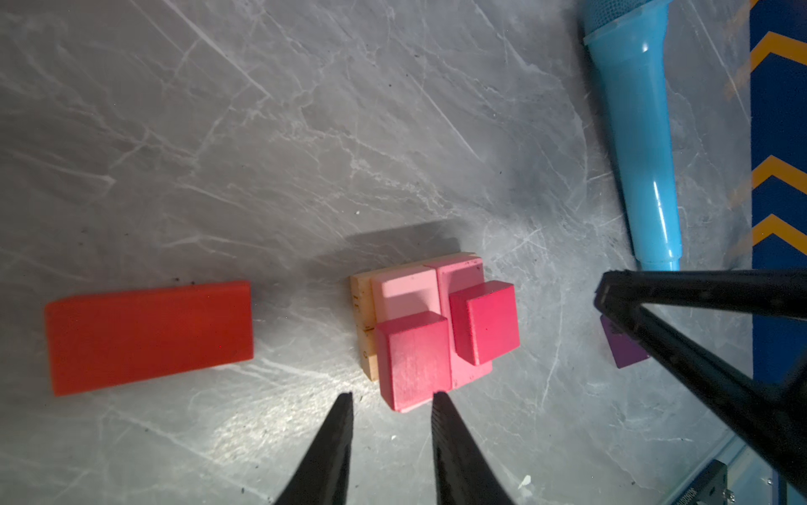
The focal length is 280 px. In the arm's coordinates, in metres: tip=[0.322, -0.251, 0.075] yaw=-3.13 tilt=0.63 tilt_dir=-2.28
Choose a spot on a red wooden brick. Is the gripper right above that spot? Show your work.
Red wooden brick: at (410, 337)
Where the gripper would land: (340, 350)
Offset right in the picture ≈ 0.017 m
Offset up in the picture ≈ 0.017 m
Picture right, in the arm's axes = (cos(yaw), sin(yaw)) = (cos(-3.13), sin(-3.13)) = (-1.000, -0.012)
Picture up, in the arm's axes = (-sin(yaw), cos(yaw)) = (0.012, -1.000)
Move = offset right × picture right + offset up × picture up = 0.017 × (-1.000, -0.012) + 0.017 × (0.012, -1.000) = (-0.017, -0.017) m
Goal = tip + move = (0.322, -0.251) + (-0.017, -0.017) = (0.305, -0.268) m
Length of the move = √((-0.017)² + (-0.017)²) = 0.024 m
Lined up (within 0.02 m)? 0.024 ≥ 0.02, so no
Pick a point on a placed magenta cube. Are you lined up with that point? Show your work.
Placed magenta cube: at (483, 306)
Where the gripper would land: (340, 350)
Offset right in the picture ≈ 0.056 m
Offset up in the picture ≈ 0.025 m
Picture right, in the arm's axes = (cos(yaw), sin(yaw)) = (cos(-3.13), sin(-3.13)) = (-1.000, -0.012)
Picture up, in the arm's axes = (-sin(yaw), cos(yaw)) = (0.012, -1.000)
Move = offset right × picture right + offset up × picture up = 0.056 × (-1.000, -0.012) + 0.025 × (0.012, -1.000) = (-0.056, -0.026) m
Goal = tip + move = (0.322, -0.251) + (-0.056, -0.026) = (0.266, -0.277) m
Length of the move = √((-0.056)² + (-0.026)²) = 0.062 m
Lined up (within 0.02 m)? 0.062 ≥ 0.02, so no
